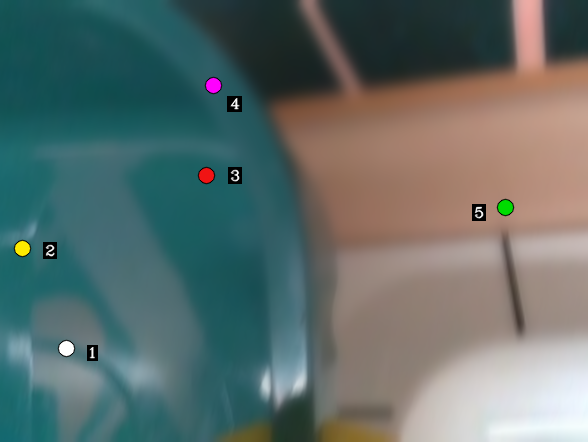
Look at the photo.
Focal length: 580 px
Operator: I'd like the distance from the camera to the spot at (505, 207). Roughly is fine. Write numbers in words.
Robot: Three hundred four millimetres
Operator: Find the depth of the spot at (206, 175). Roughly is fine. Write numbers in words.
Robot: One hundred thirty-six millimetres
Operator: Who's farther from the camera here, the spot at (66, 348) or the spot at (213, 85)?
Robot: The spot at (66, 348)
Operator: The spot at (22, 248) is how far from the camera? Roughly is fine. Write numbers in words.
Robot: One hundred forty-nine millimetres
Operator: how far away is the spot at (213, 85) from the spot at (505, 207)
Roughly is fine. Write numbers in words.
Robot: Two hundred fifty-four millimetres
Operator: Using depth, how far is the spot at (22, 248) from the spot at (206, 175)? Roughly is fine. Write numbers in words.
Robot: Fifty-five millimetres
